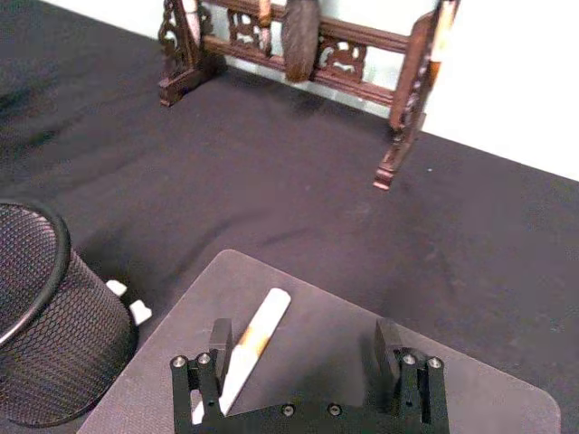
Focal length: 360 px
What's the range from the camera to pixel x=308, y=233?
a: 10.9 inches
b: 22.0 inches
c: 44.5 inches
d: 89.7 inches
Answer:
a
Which is the closer of the two, pixel x=283, y=415 or pixel x=418, y=346?
a: pixel x=418, y=346
b: pixel x=283, y=415
Answer:
b
the depth at pixel x=90, y=418?
a: 16.5 inches
b: 7.6 inches
c: 11.2 inches
d: 5.1 inches
Answer:
b
Is pixel x=424, y=28 more distant from the camera than 13 inches?
a: No
b: Yes
Answer:
a
Pixel x=175, y=99 is how far from pixel x=258, y=138?
a: 4.5 inches
b: 8.0 inches
Answer:
a
Judging from the image, how far is pixel x=90, y=418 from pixel x=308, y=233?
a: 7.1 inches
b: 4.7 inches
c: 10.6 inches
d: 3.1 inches
Answer:
a
Tell me how far into the scene pixel x=175, y=99 sits, measured from the camera.
a: 24.6 inches
b: 39.1 inches
c: 15.4 inches
Answer:
c
